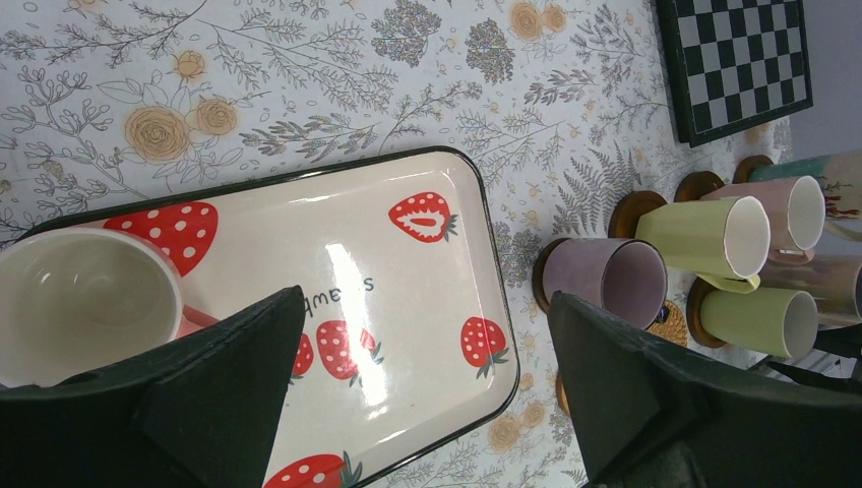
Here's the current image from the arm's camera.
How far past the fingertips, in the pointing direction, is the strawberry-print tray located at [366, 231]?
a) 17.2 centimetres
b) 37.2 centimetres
a) 17.2 centimetres
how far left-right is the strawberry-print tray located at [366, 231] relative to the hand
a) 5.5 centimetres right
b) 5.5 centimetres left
b) 5.5 centimetres left
